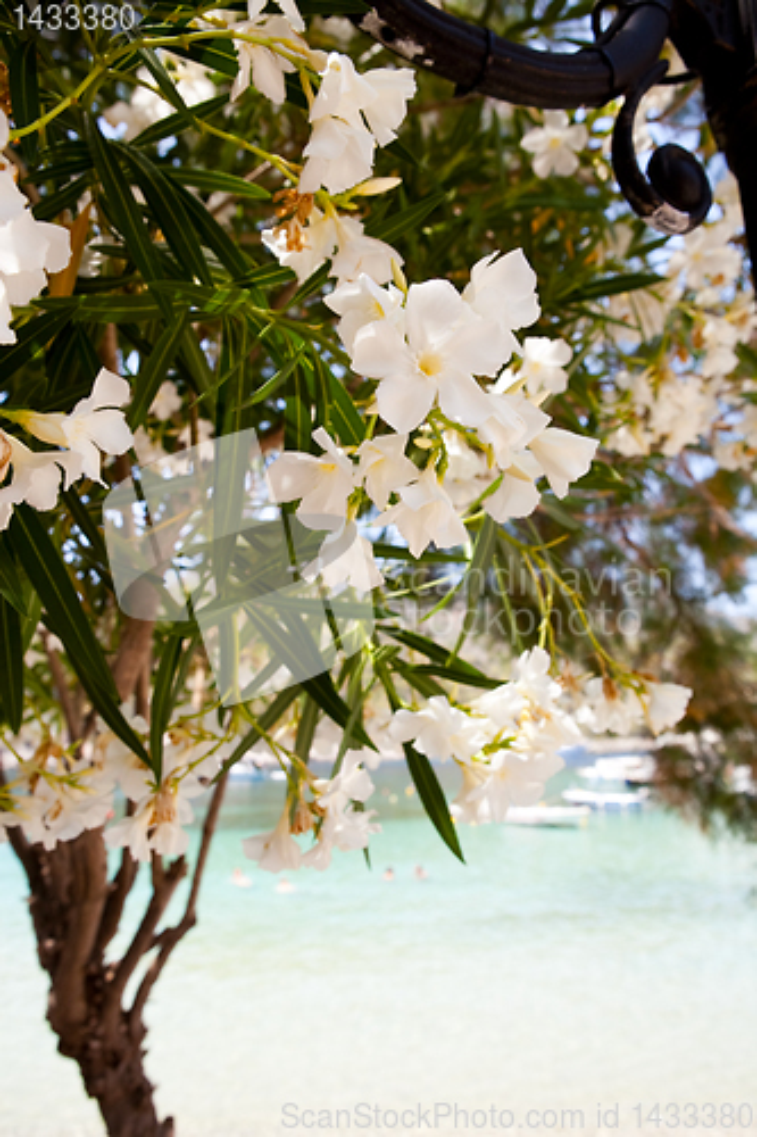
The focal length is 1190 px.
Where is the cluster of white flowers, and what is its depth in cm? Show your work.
Position in the image: (428, 396)
Endpoints: (328, 578), (533, 274)
Span in the image = sqrt((533 - 328)**2 + (578 - 274)**2) = 367 px
Actual span ~ 14.9 cm
Distance from the camera = focal length * actual span / span in the image = 1190 * 14.9 / 367 = 48.3 cm
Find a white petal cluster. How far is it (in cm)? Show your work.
Position in the image: (496, 740)
Endpoints: (435, 760), (562, 708)
Span in the image = sqrt((562 - 435)**2 + (760 - 708)**2) = 137 px
Actual span ~ 7.7 cm
Distance from the camera = focal length * actual span / span in the image = 1190 * 7.7 / 137 = 66.9 cm
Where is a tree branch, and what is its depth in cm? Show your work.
Position in the image: (189, 908)
Endpoints: (132, 1028), (228, 772)
Span in the image = sqrt((228 - 132)**2 + (1028 - 772)**2) = 273 px
Actual span ~ 25.2 cm
Distance from the camera = focal length * actual span / span in the image = 1190 * 25.2 / 273 = 109.8 cm
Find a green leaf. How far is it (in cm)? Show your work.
Position in the image: (69, 621)
Endpoints: (17, 505), (148, 762)
Span in the image = sqrt((148 - 17)**2 + (762 - 505)**2) = 288 px
Actual span ~ 13.7 cm
Distance from the camera = focal length * actual span / span in the image = 1190 * 13.7 / 288 = 56.6 cm
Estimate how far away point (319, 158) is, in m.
0.509
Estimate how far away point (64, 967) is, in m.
1.010
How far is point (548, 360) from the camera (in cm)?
80.6
